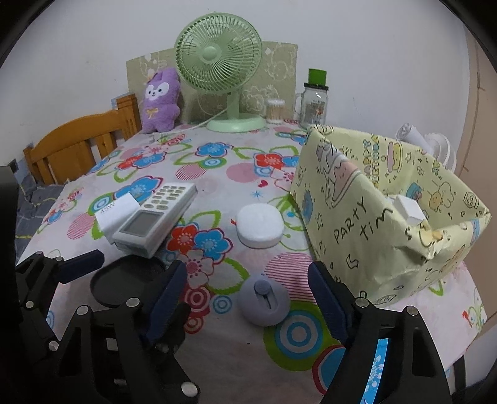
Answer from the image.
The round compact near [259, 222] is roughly 1.8 in across.
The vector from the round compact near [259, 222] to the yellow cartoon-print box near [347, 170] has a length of 3.9 in.
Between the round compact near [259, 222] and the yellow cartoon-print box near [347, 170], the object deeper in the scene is the round compact.
